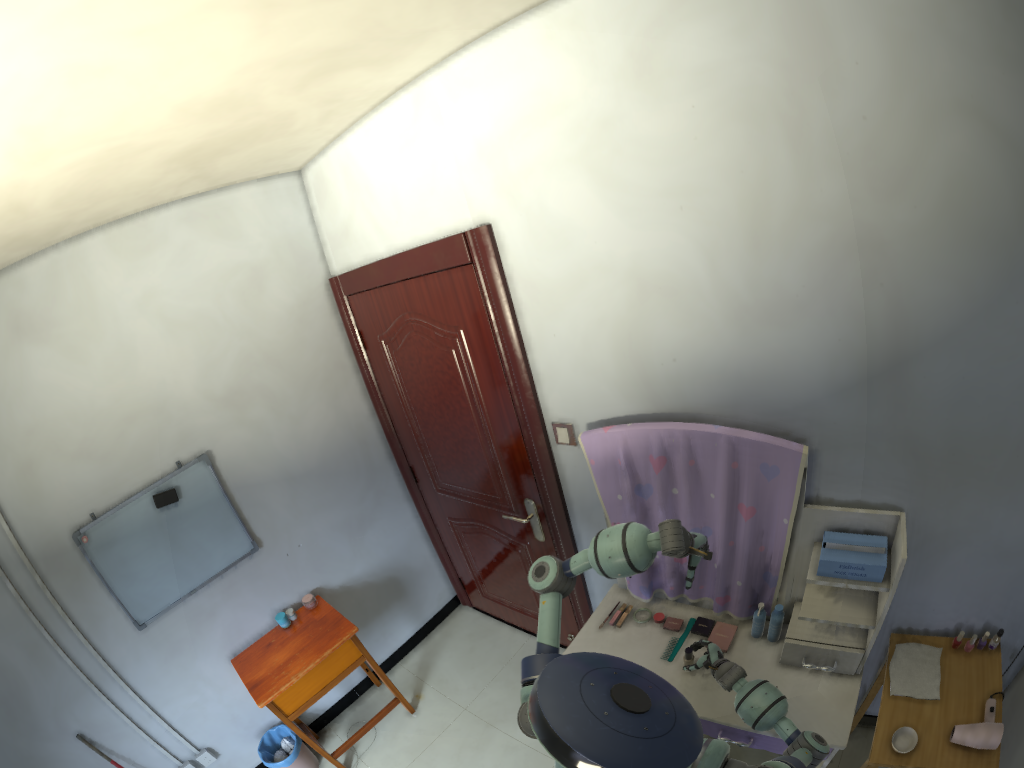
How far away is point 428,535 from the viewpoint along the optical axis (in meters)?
2.492

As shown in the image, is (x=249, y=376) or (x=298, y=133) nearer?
(x=298, y=133)

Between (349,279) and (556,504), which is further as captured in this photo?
(349,279)

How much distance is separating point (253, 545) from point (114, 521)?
25.58 inches

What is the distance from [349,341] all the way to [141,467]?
114.7 cm

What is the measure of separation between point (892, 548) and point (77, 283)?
2810 mm

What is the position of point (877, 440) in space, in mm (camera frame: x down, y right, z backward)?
(141, 911, -864)

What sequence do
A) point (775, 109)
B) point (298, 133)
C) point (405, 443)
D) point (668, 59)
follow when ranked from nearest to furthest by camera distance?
point (775, 109)
point (668, 59)
point (298, 133)
point (405, 443)

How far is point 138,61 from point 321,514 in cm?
197.6

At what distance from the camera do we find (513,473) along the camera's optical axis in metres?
1.772

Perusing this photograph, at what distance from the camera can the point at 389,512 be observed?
2.316m

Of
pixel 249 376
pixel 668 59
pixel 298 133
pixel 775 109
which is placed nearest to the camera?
pixel 775 109

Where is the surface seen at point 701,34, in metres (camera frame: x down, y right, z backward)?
(-0.779, 0.423, -0.735)

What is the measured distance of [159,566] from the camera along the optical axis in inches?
53.85

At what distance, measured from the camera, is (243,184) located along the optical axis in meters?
1.644

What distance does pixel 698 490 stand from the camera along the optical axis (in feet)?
3.904

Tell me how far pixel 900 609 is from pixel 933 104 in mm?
1404

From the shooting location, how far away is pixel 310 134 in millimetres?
1431

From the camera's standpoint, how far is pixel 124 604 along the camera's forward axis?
121.7 centimetres

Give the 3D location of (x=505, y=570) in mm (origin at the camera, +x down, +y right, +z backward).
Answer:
(944, -33, -2159)

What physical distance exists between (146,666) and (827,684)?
258.9cm

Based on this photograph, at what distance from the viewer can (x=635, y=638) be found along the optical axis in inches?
53.20

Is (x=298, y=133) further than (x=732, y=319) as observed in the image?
Yes
